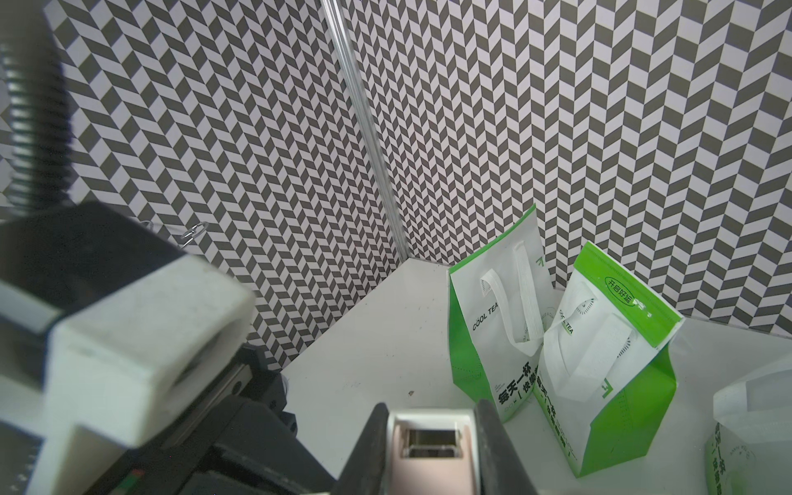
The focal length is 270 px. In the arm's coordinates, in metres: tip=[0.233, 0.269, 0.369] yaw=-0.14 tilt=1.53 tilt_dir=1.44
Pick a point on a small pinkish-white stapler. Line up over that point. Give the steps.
Small pinkish-white stapler: pixel (431, 446)
Where the gripper would land: (429, 416)
Offset right in the image ≈ 0.002 m
Offset up in the image ≈ -0.012 m
Image right, in the arm's axes = (cos(yaw), sin(yaw)) = (cos(-0.14), sin(-0.14)) = (0.990, -0.140)
Image up, in the arm's axes = (-sin(yaw), cos(yaw)) = (0.140, 0.990)
Move = offset right · image right + offset up · image up = 0.002 · (0.990, -0.140) + (-0.012) · (0.140, 0.990) = (0.000, -0.012) m
Target = tip + move = (0.233, 0.269) + (0.000, -0.012) = (0.233, 0.257) m
Length of the move = √(0.000² + (-0.012)²) = 0.012 m
Lined up already (within 0.02 m)? 0.012 < 0.02, so yes
